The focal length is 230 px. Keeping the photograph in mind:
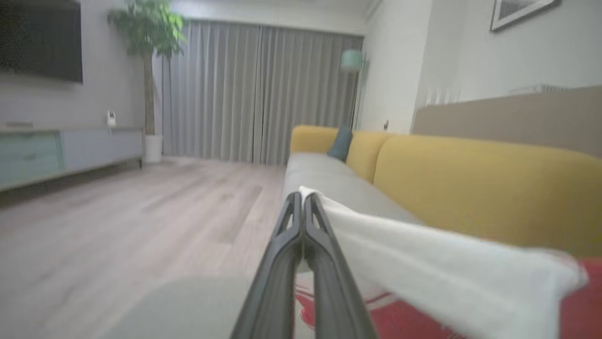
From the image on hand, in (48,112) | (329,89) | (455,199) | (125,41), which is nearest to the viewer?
(455,199)

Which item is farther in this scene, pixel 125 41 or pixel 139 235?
pixel 125 41

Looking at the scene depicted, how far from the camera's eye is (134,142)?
2510 millimetres

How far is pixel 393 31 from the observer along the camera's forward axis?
2.294 m

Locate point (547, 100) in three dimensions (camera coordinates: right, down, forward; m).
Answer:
(0.899, -0.287, 0.783)

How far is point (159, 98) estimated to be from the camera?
133.65 inches

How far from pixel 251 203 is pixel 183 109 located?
248.9 centimetres

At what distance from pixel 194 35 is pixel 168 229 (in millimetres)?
3215

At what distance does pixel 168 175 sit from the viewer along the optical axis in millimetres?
2506

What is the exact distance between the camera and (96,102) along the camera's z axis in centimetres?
230.6

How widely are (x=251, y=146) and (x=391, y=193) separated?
2786mm

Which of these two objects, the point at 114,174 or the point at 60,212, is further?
the point at 114,174

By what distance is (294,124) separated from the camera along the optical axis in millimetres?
3640

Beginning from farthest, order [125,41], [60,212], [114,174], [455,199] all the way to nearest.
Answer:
[125,41] → [114,174] → [60,212] → [455,199]

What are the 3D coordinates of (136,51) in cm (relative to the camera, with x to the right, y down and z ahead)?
(-202.3, -158.7, 275.1)

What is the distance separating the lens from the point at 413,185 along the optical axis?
1.092m

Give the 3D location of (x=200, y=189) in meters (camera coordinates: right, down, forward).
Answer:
(-0.939, 0.090, 2.149)

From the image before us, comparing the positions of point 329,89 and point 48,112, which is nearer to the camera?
point 48,112

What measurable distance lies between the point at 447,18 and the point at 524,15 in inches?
24.01

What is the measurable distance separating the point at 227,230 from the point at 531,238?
4.428 ft

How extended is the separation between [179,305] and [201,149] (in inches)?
144.06

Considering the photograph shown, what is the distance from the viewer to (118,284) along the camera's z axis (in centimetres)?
87.3

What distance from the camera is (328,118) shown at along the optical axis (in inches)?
143.28
